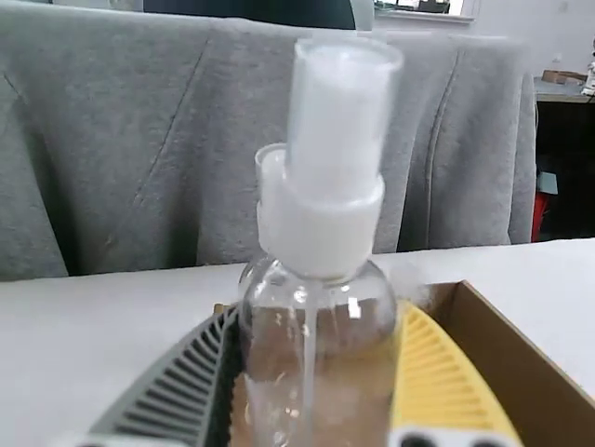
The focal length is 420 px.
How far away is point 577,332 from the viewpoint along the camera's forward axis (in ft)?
0.97

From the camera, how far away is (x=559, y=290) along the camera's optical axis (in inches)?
13.55

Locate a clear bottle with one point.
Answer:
(316,335)

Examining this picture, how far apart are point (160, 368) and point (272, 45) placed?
10.20 inches

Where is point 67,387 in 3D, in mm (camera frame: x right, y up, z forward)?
(-129, -91, 235)

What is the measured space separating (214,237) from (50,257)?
5.49 inches

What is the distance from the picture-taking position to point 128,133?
32.3 centimetres

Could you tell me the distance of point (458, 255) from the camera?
0.39 meters

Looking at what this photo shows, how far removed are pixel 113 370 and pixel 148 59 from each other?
0.681 ft

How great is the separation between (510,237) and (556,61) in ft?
7.52

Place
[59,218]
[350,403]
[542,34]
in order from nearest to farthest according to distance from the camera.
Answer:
1. [350,403]
2. [59,218]
3. [542,34]

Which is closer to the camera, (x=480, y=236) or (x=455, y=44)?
(x=455, y=44)

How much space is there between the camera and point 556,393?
0.19 m

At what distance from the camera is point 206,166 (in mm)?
335

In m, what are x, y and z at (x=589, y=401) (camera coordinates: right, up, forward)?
(0.125, -0.076, 0.178)

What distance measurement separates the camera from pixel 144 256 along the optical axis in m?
0.38

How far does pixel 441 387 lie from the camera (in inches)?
3.42

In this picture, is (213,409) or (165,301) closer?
(213,409)
